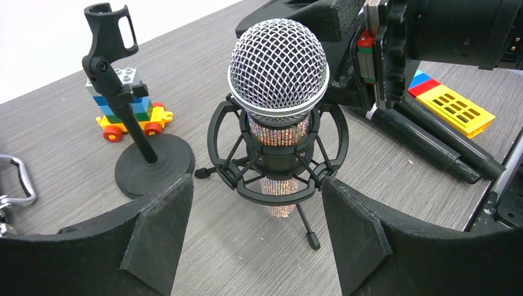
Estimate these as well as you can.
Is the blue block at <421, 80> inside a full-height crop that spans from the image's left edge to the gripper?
no

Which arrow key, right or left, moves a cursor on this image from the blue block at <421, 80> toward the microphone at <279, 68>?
left

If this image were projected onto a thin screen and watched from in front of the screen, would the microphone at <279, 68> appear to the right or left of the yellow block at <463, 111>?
left

